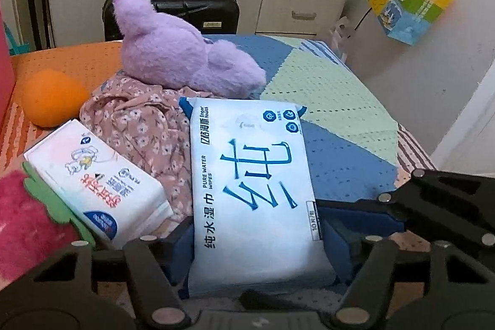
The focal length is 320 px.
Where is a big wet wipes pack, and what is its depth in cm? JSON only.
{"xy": [250, 186], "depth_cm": 15.7}
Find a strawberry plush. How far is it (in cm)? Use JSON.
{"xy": [18, 223], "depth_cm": 10.0}
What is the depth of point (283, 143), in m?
0.18
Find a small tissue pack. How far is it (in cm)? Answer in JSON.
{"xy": [99, 178], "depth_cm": 14.6}
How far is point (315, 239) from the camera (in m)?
0.15
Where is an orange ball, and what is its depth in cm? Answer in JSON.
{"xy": [52, 98], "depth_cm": 16.7}
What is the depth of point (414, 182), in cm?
15.7
